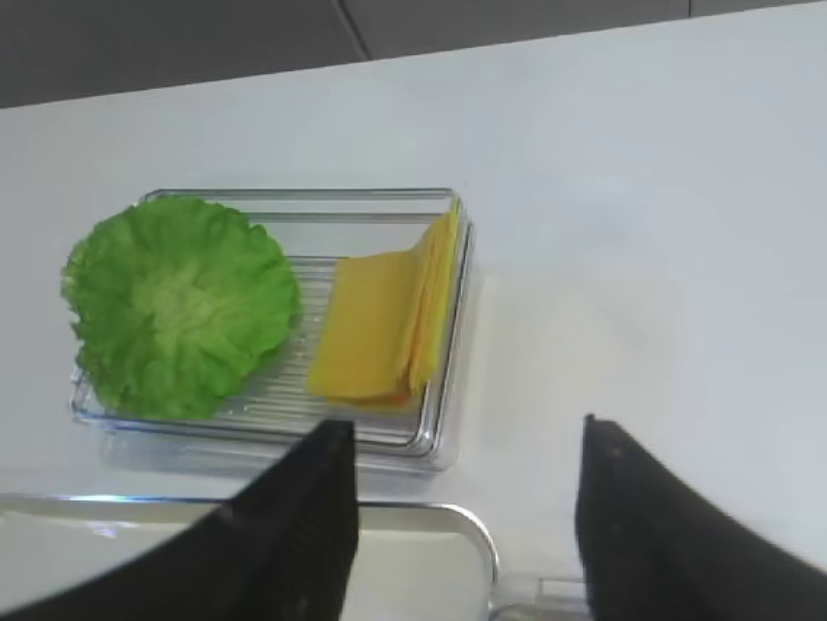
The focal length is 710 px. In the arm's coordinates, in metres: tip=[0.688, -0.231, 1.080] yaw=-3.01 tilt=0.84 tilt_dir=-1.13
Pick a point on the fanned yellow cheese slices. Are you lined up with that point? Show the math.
Fanned yellow cheese slices: pixel (385, 313)
Where the gripper would land if lowered straight down: (626, 578)
Offset right in the picture ≈ -0.111 m
Offset up in the picture ≈ 0.132 m
Picture right, in the arm's axes = (cos(yaw), sin(yaw)) = (cos(-3.01), sin(-3.01)) = (-0.991, -0.131)
Picture up, in the arm's axes = (-sin(yaw), cos(yaw)) = (0.131, -0.991)
Move = offset right * picture right + offset up * picture up = -0.111 * (-0.991, -0.131) + 0.132 * (0.131, -0.991) = (0.127, -0.116) m
Target = tip + move = (0.688, -0.231) + (0.127, -0.116) = (0.815, -0.347) m
Distance to move = sqrt(0.127^2 + (-0.116)^2) = 0.172 m
Lined up (within 0.02 m)? 0.172 >= 0.02, so no
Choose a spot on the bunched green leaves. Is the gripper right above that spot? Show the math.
Bunched green leaves: pixel (182, 304)
Where the gripper would land if lowered straight down: (626, 578)
Offset right in the picture ≈ -0.226 m
Offset up in the picture ≈ 0.144 m
Picture right, in the arm's axes = (cos(yaw), sin(yaw)) = (cos(-3.01), sin(-3.01)) = (-0.991, -0.131)
Picture up, in the arm's axes = (-sin(yaw), cos(yaw)) = (0.131, -0.991)
Move = offset right * picture right + offset up * picture up = -0.226 * (-0.991, -0.131) + 0.144 * (0.131, -0.991) = (0.243, -0.113) m
Target = tip + move = (0.688, -0.231) + (0.243, -0.113) = (0.931, -0.344) m
Distance to move = sqrt(0.243^2 + (-0.113)^2) = 0.268 m
Lined up (within 0.02 m)? 0.268 >= 0.02, so no
